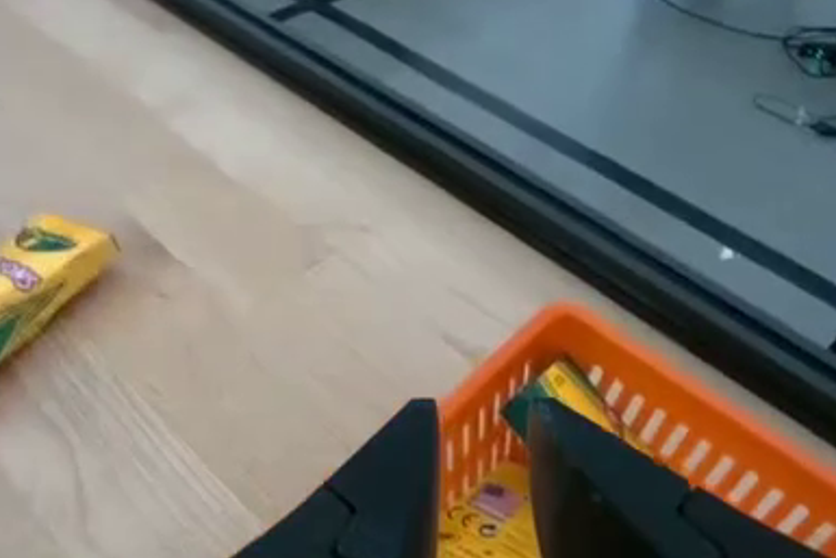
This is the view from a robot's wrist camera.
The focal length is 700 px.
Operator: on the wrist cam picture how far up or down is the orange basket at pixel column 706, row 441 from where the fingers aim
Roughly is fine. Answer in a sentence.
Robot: Shift 5cm down to line up.
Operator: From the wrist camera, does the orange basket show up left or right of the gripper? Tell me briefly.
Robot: Right, as far as I can tell.
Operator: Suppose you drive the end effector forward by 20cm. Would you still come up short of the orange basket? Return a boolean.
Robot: False
